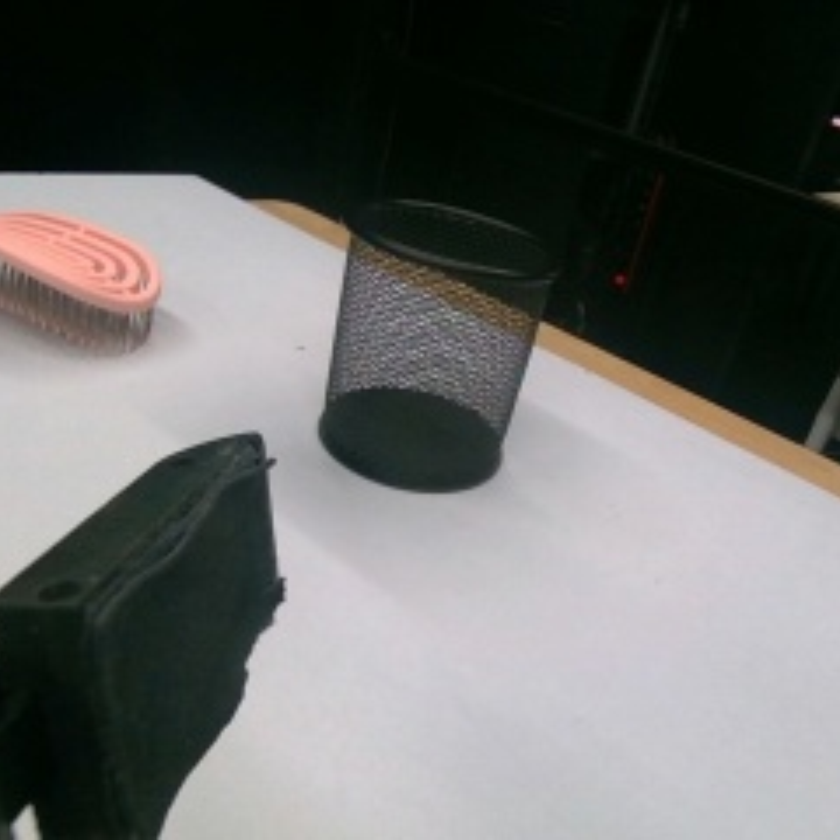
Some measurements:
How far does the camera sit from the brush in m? 0.326
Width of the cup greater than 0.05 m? yes
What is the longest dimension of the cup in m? 0.126
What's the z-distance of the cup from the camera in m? 0.286
